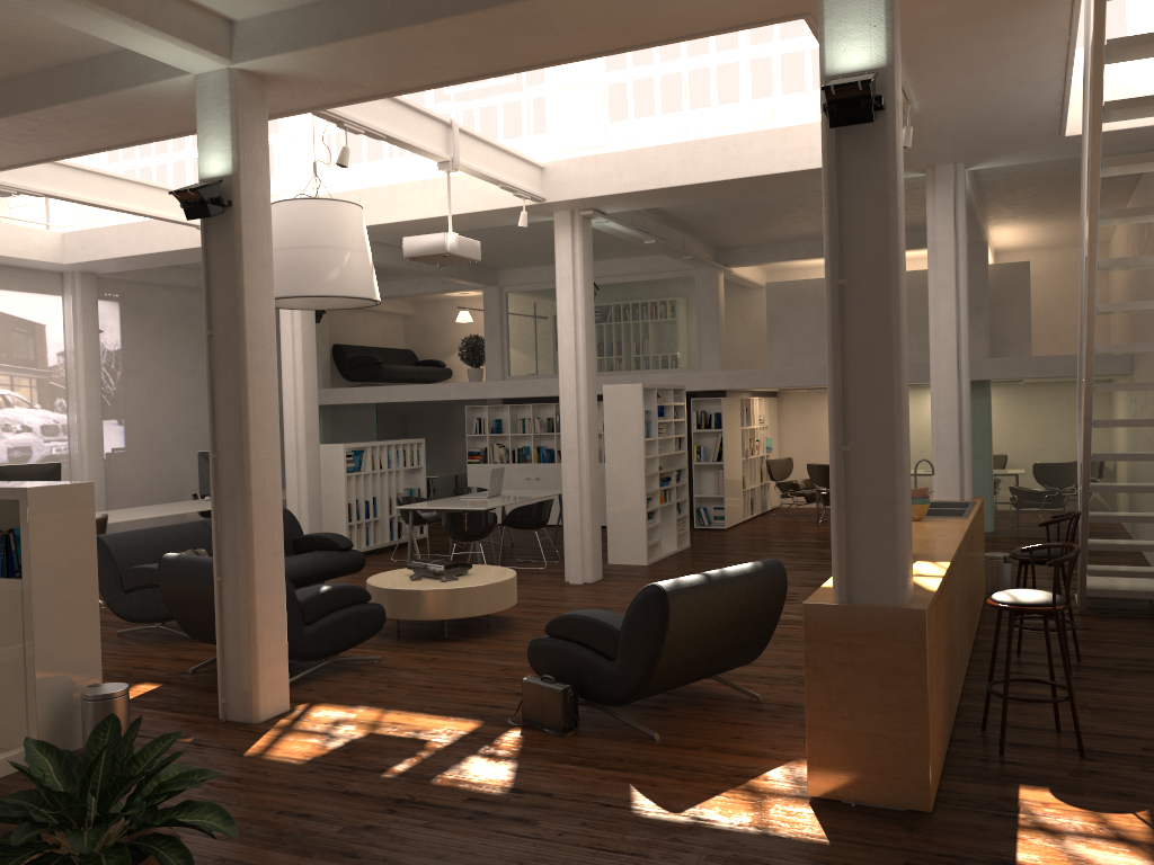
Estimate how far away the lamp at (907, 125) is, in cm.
894.9
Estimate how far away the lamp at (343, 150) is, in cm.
910.6
